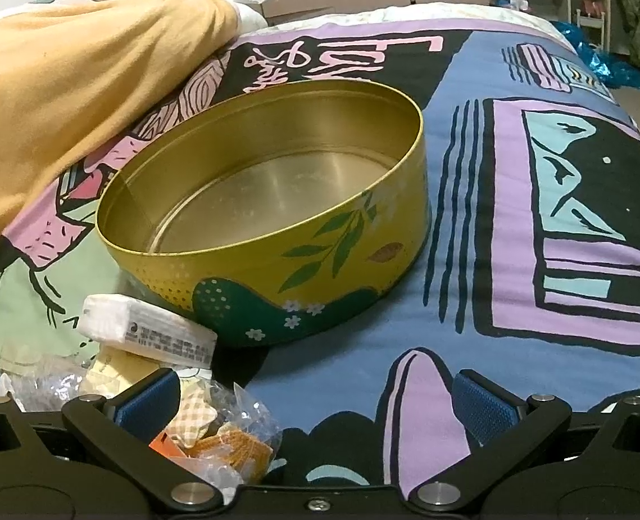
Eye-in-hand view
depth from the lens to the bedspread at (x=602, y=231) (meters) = 0.27
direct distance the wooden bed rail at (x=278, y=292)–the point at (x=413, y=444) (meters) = No wooden bed rail visible.
